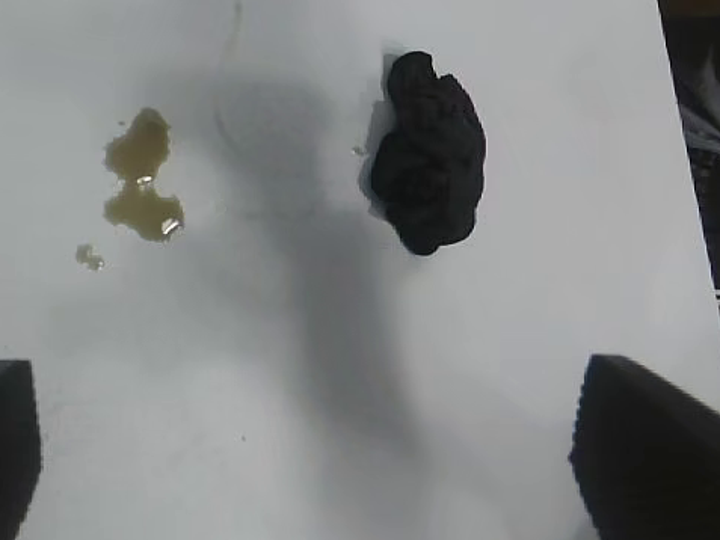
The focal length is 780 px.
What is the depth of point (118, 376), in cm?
37.7
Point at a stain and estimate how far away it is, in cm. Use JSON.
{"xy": [136, 154], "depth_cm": 37.8}
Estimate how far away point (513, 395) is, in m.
0.541
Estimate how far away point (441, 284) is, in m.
0.499
